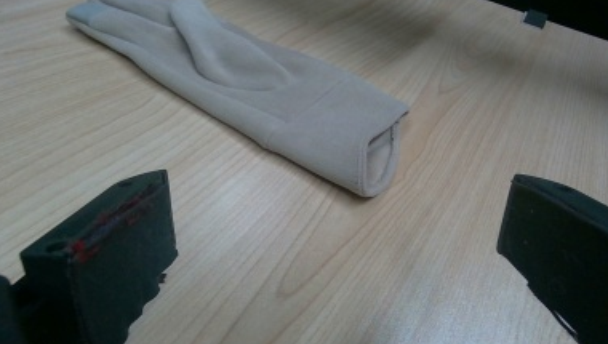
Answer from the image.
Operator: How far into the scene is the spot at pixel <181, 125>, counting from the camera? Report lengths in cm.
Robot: 18.7 centimetres
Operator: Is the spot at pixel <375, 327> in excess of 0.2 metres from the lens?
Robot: no
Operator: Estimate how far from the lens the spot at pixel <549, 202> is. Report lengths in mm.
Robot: 75 millimetres
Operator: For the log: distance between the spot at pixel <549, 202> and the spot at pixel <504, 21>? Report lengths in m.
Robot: 0.370 metres
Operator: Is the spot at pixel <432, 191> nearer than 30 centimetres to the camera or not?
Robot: yes
